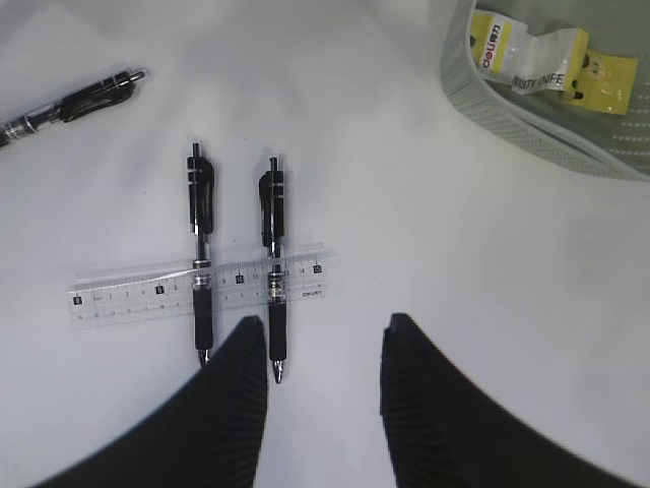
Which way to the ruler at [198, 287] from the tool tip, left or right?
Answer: left
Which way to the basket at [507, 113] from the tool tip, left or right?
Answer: right
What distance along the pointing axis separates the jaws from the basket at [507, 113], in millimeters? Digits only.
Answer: 149
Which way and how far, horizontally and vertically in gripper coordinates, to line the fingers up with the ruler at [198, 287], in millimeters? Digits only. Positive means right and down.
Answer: (-76, 95)
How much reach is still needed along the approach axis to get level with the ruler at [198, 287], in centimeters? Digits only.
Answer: 17.6
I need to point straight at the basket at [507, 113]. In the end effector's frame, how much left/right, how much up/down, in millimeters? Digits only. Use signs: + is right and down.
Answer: (96, -20)
